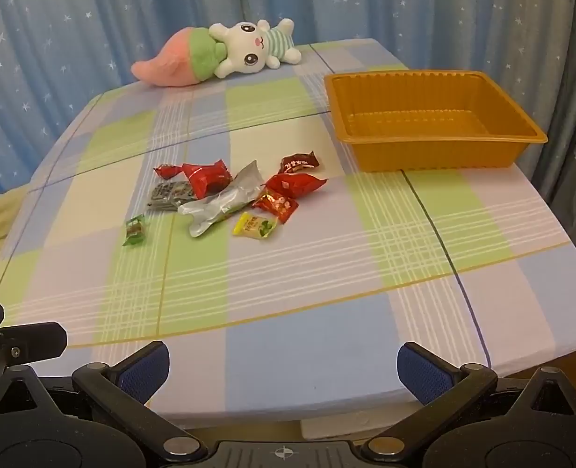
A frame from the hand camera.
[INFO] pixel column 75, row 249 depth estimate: 41.0 centimetres
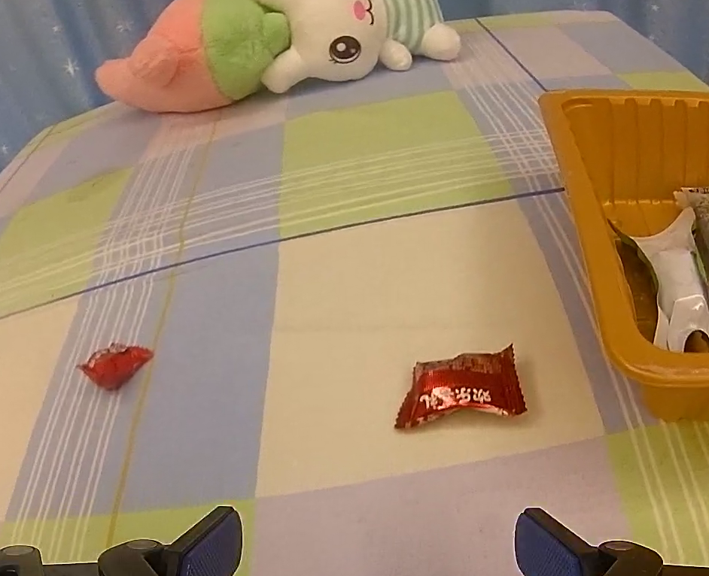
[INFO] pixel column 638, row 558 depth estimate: 7.7 centimetres
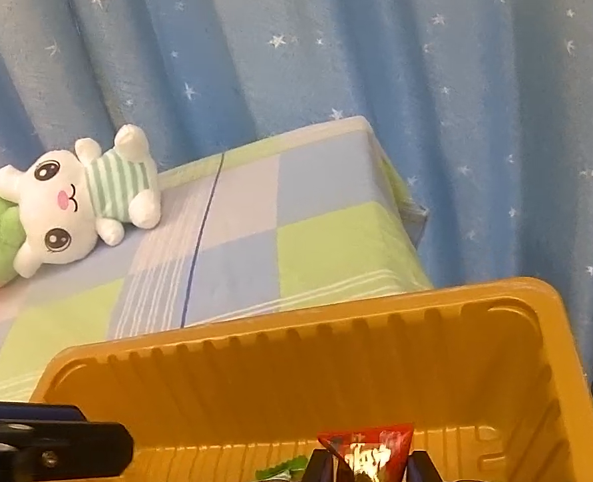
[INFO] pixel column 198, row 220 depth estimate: 48.6 centimetres
